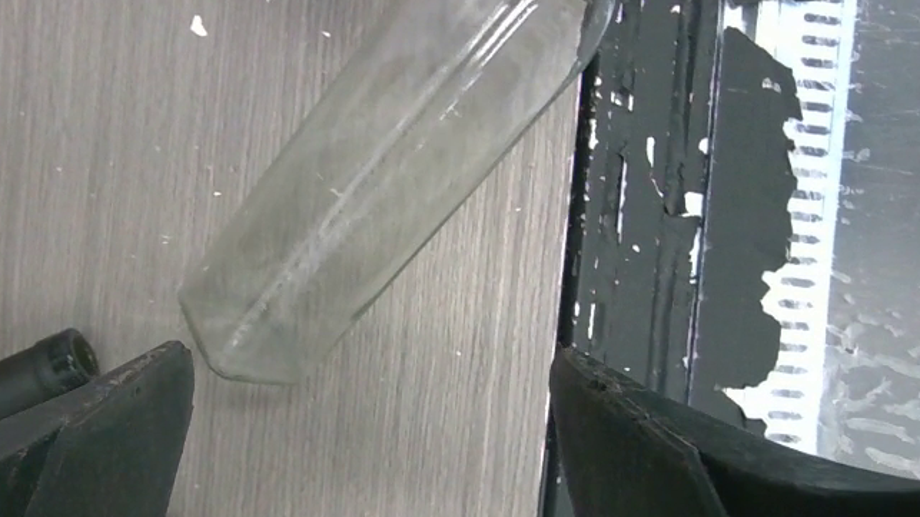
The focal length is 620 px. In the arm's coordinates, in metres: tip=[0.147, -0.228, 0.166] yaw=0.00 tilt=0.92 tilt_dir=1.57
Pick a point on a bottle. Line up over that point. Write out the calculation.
Bottle: at (478, 49)
Going straight down, the gripper lands at: (374, 334)
Error right in the picture: about 0.036 m
Error up in the picture: about 0.096 m
Picture right, in the arm's axes = (cos(yaw), sin(yaw)) = (cos(0.00), sin(0.00)) = (1.000, 0.000)
Picture up, in the arm's axes = (-sin(yaw), cos(yaw)) = (0.000, 1.000)
Move = error right * picture right + error up * picture up = 0.036 * (1.000, 0.000) + 0.096 * (0.000, 1.000) = (0.036, 0.096) m
Goal = tip + move = (0.147, -0.228) + (0.036, 0.096) = (0.183, -0.132) m
Distance to move = sqrt(0.036^2 + 0.096^2) = 0.103 m
Lined up to begin with (within 0.02 m)? 0.103 >= 0.02, so no
